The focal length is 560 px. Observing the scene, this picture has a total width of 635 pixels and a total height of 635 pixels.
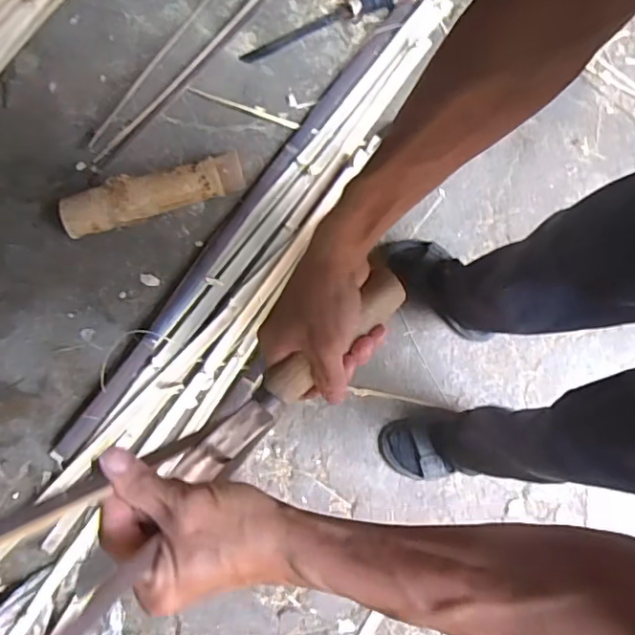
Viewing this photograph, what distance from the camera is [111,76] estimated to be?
1.11 metres

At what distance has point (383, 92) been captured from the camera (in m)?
1.14

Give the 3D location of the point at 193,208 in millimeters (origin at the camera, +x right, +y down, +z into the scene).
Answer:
(-242, -212, 1082)

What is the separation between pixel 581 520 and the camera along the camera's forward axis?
978 mm

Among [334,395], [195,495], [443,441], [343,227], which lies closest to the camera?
[195,495]

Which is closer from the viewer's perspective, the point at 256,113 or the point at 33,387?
the point at 33,387

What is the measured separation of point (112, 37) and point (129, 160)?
0.897 feet

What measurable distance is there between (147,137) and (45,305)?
1.258ft

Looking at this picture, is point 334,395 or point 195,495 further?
point 334,395

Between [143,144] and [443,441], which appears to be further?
[143,144]

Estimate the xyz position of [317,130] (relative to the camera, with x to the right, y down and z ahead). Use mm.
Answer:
(0, -380, 1126)

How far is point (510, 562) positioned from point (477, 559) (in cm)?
1.5

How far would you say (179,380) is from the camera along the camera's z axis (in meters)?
1.01

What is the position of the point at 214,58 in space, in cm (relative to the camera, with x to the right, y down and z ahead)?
(-21.3, -53.6, 113.4)

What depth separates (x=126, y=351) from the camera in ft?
3.33

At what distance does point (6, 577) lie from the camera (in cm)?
95.2

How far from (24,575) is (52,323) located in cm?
42.2

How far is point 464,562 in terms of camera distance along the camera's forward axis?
0.917ft

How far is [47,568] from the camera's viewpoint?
95.7 cm

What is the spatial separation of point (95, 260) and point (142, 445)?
357mm

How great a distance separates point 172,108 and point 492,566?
1054 mm

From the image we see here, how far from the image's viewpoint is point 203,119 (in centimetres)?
111.6

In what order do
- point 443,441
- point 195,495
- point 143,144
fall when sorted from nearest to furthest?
point 195,495 < point 443,441 < point 143,144
